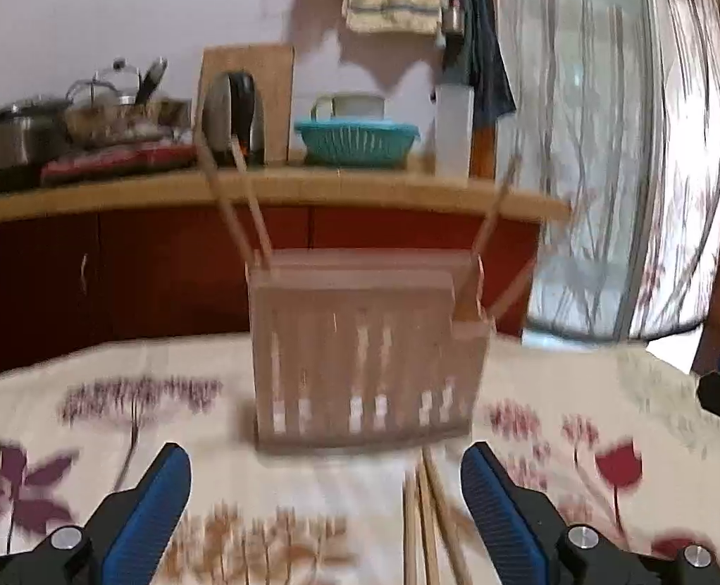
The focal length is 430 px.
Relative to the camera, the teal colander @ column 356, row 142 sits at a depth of 89.8 centimeters.
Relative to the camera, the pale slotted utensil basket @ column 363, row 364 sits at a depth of 29.7 centimeters.
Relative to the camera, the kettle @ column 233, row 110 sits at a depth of 84.5 centimeters.
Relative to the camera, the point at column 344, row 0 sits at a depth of 101.8 centimeters.
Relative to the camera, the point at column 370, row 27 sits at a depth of 98.9 centimeters.
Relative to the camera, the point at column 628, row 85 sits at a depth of 126.6 centimeters.
